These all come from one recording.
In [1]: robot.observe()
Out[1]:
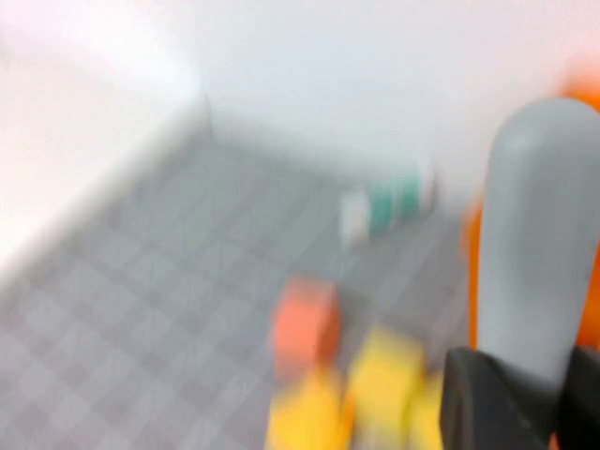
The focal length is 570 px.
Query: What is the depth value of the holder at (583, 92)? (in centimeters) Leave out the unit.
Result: 32.7
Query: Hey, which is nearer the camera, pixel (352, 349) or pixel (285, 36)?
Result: pixel (352, 349)
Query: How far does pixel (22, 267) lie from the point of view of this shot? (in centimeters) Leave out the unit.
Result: 56.2
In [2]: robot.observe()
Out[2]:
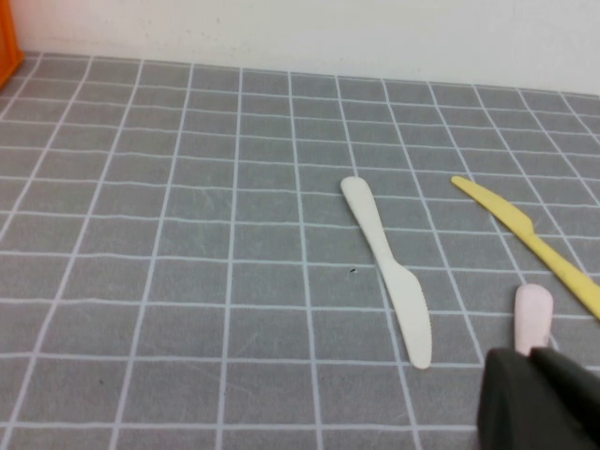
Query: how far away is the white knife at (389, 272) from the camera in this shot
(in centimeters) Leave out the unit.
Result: 38.0
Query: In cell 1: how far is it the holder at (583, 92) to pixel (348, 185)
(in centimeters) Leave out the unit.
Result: 24.4
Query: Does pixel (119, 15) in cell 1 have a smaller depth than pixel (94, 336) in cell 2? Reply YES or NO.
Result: NO.
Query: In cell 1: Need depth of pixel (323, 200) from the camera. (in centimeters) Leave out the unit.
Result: 53.0
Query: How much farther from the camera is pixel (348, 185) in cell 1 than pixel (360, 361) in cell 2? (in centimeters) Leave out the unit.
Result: 21.4
